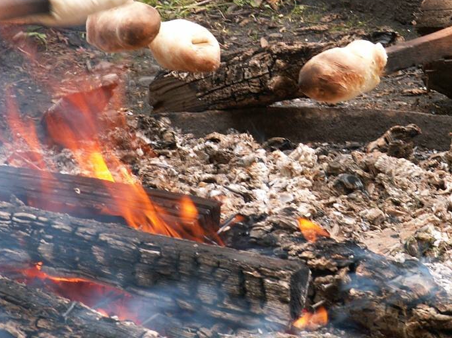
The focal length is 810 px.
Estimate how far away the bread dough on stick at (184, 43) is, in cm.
256.2
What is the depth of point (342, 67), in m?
2.42
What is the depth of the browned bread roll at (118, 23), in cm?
234.0
